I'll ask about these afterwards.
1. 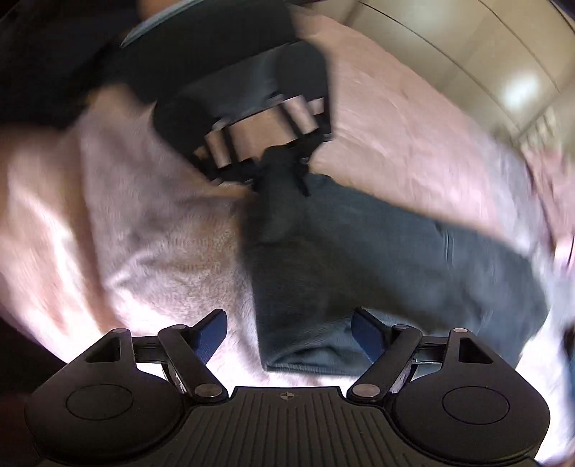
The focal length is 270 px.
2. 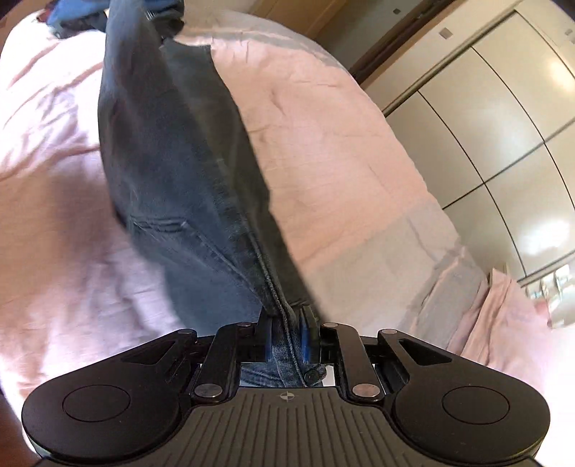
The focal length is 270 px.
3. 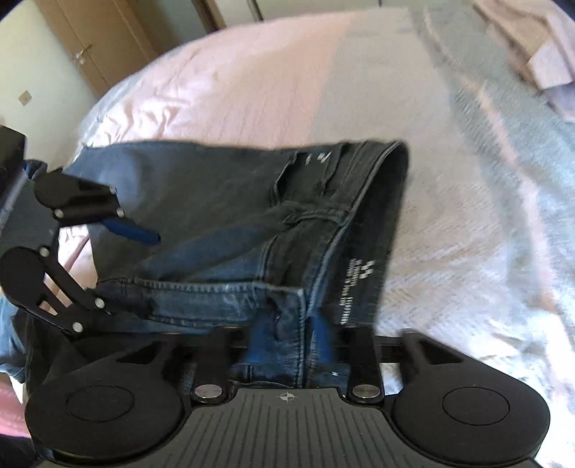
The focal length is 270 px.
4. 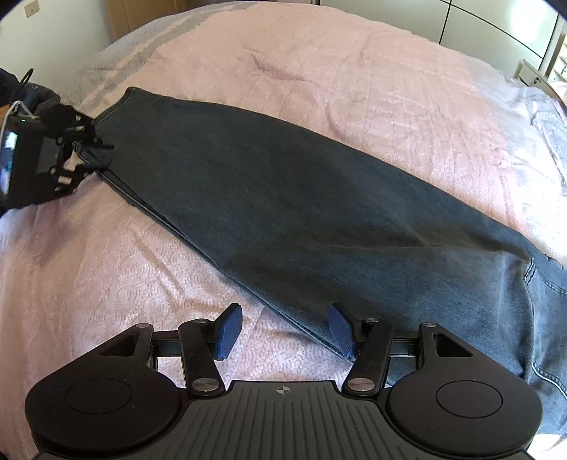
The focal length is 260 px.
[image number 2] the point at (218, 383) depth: 61 mm
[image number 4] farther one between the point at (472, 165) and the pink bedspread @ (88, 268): The point at (472, 165)
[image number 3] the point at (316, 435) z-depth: 43 mm
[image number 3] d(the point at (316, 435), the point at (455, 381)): 39 mm
